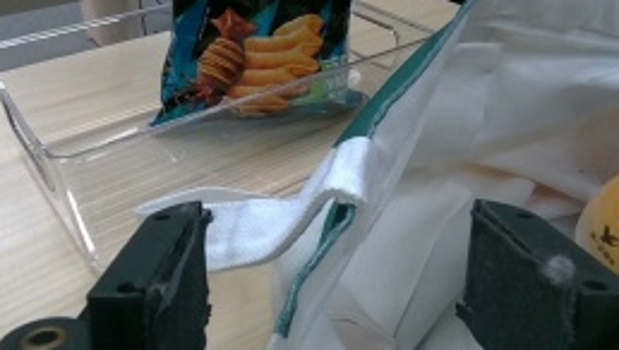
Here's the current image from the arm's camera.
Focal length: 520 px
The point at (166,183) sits 34.3 centimetres from the camera.
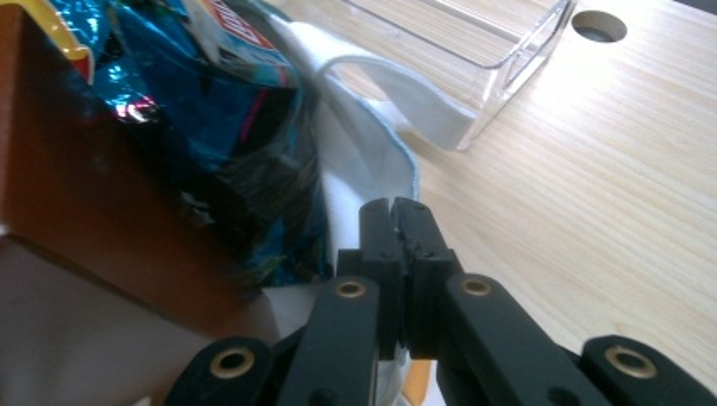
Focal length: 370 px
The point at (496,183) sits 26.5 centimetres from the camera.
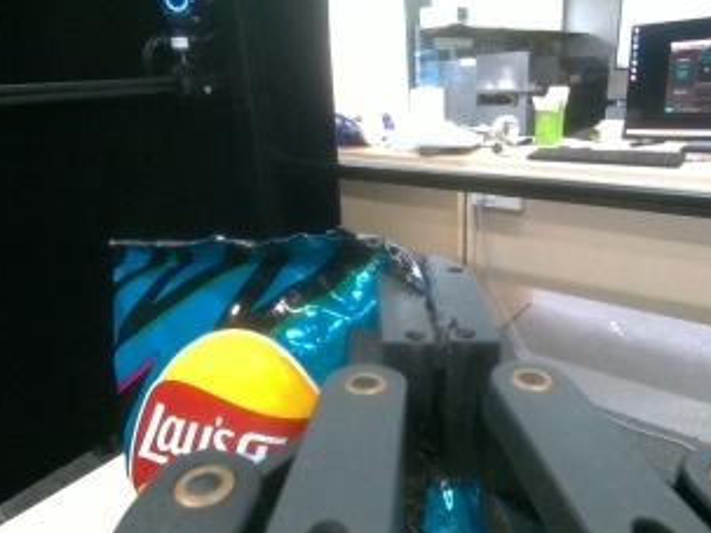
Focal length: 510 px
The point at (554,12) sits 354.9 centimetres from the camera.
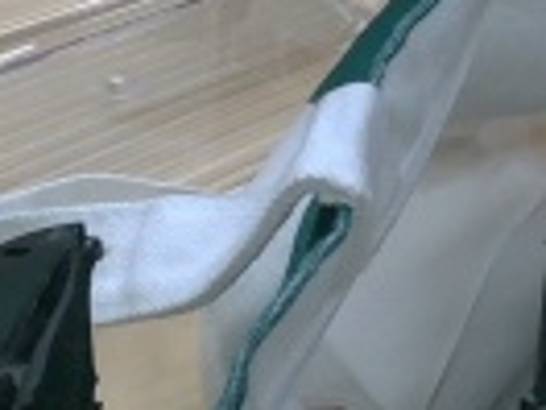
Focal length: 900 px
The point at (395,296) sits 27.1 centimetres from the camera.
